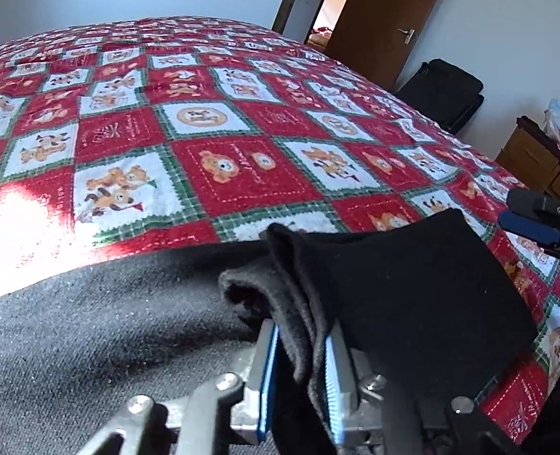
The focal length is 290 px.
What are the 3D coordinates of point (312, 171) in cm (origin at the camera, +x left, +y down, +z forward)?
(-2.8, -5.0, 25.5)

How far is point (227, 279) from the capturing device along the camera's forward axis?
4.78 inches

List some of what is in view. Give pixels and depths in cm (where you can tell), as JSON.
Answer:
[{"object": "pants", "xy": [404, 289], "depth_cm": 15.0}, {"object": "brown door", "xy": [384, 6]}, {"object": "bed", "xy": [224, 166], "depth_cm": 22.2}]

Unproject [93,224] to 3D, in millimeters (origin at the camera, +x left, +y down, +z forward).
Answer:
(116, -5, 154)

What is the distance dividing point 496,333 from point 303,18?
4650 mm

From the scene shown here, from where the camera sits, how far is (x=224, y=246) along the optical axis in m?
0.145

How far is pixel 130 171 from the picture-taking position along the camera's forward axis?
196 millimetres

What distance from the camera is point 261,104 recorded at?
0.352 m

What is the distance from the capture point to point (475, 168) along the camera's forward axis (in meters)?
0.411

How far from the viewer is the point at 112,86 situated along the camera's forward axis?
31.6 centimetres

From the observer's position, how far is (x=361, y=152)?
0.331 m

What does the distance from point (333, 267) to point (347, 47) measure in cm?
301.6

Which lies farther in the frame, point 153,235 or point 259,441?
point 153,235

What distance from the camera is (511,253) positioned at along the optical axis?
234mm

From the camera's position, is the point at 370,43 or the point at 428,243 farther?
the point at 370,43

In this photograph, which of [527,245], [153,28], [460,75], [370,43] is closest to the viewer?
[527,245]

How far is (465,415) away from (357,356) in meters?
0.042

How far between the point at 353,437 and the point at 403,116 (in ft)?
2.090
